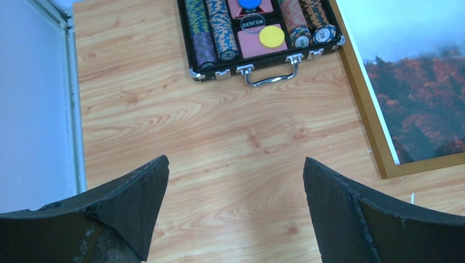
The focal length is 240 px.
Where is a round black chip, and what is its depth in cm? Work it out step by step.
Position in the image: (253, 22)
Edges: (240, 23), (265, 23)
Apparent size = 265 − 240 = 25 px
True size ≈ 5.0 cm
Distance = focal length × true size ÷ apparent size = 240 × 5.0 ÷ 25 = 48.0 cm
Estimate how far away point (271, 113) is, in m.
0.455
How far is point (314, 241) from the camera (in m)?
0.394
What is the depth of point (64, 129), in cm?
49.1
